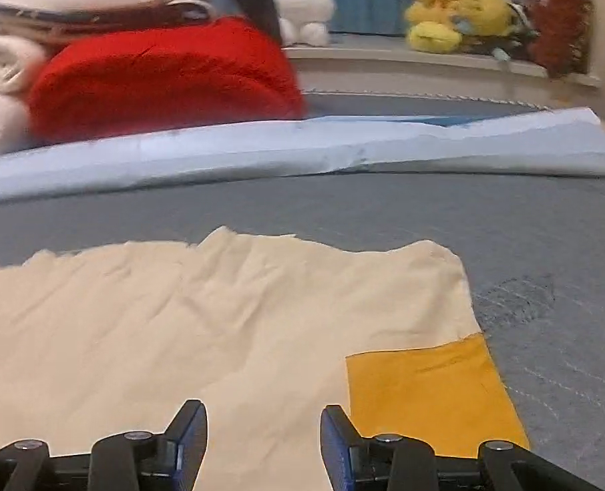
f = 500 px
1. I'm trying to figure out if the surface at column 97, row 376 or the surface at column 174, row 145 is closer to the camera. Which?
The surface at column 97, row 376
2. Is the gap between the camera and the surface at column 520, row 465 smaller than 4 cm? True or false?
False
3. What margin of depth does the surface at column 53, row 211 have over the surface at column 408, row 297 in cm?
25.2 cm
